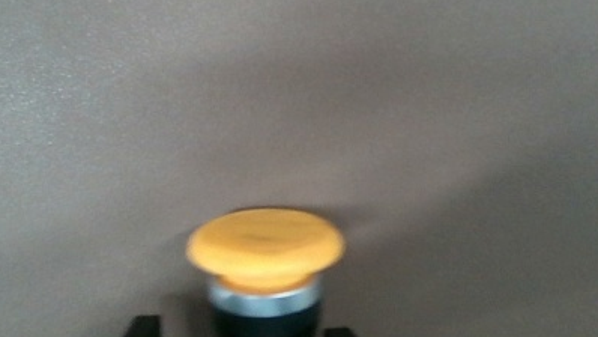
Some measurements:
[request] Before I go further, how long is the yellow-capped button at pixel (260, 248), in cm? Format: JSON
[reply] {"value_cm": 4.2}
